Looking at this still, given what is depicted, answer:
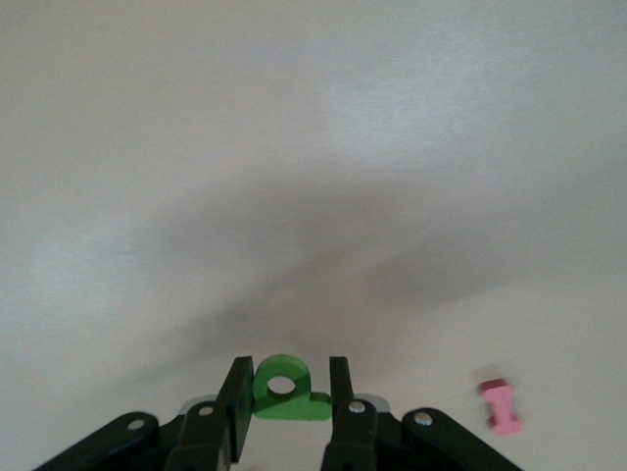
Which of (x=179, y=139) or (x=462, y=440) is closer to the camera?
(x=462, y=440)

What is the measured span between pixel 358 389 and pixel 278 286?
0.080 metres

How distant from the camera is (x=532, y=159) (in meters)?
0.194

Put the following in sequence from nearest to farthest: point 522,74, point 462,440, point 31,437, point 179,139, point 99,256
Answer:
point 462,440, point 522,74, point 179,139, point 99,256, point 31,437

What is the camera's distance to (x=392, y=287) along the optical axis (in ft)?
0.711

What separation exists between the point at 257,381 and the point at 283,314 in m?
0.083

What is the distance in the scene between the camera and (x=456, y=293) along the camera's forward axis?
213mm

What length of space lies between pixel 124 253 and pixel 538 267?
239 mm

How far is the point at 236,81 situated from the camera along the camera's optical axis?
203 mm

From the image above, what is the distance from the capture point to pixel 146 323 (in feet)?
0.782

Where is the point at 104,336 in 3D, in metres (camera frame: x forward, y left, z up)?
(0.243, 0.137, -0.064)

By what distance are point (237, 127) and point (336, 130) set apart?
0.178ft

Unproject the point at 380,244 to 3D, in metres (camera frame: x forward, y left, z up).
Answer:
(0.213, -0.036, -0.004)

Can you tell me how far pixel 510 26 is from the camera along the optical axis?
183 mm

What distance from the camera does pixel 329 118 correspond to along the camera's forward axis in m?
0.202

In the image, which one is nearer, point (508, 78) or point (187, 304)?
point (508, 78)

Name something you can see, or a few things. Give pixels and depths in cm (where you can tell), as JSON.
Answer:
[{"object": "green letter", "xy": [284, 388]}, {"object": "red letter", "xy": [500, 404], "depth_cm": 21.8}]

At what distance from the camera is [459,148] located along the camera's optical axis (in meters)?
0.197
